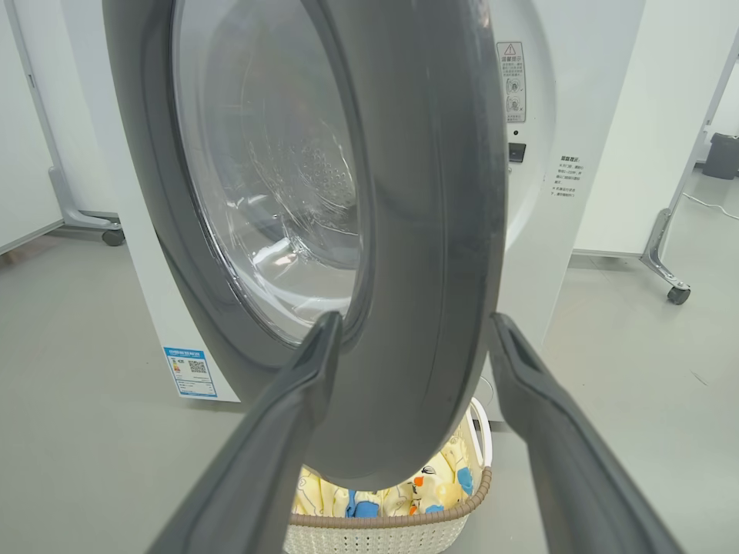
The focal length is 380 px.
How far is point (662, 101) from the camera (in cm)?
99.8
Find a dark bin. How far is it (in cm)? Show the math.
Location: (725, 155)
Edges: (722, 179), (734, 136)
Size in the image = √((734 - 722)² + (179 - 136)²) = 45 px
True size ≈ 27.9 cm
Distance = focal length × true size / size in the image = 380 × 27.9 / 45 = 235.6 cm
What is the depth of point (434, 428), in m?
0.166
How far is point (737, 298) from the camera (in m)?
1.140
